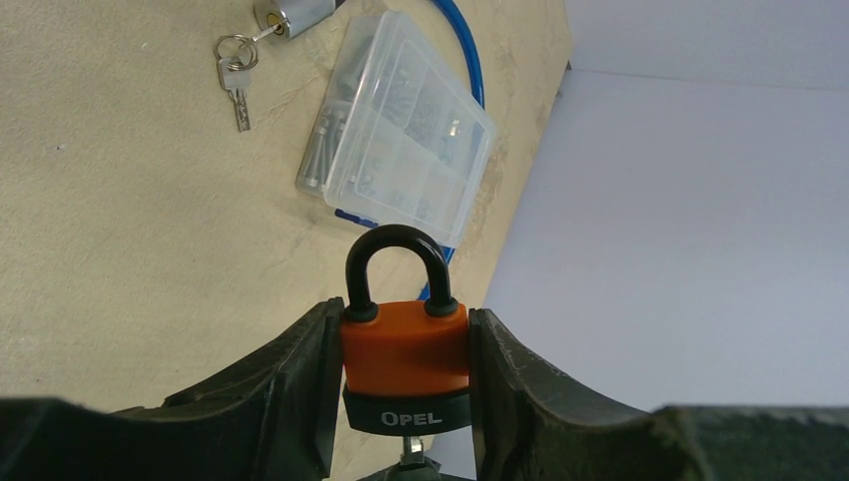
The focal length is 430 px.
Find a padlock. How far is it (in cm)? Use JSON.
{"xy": [404, 338], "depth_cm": 13.3}
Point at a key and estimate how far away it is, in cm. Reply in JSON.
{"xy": [234, 79], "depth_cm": 23.4}
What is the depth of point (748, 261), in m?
0.604
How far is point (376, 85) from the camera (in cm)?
28.0
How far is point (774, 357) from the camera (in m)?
0.563
